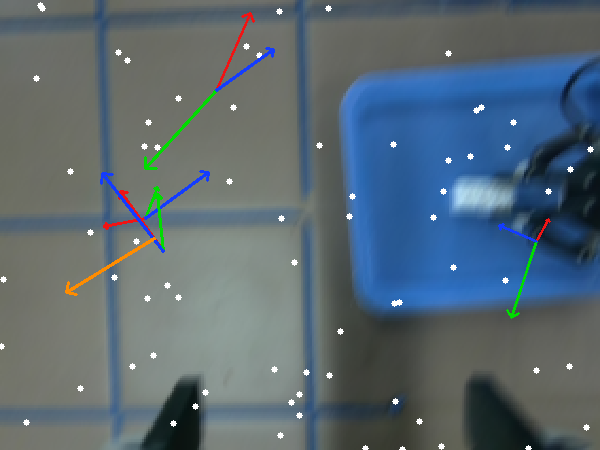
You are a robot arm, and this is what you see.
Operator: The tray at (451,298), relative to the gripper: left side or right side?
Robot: right
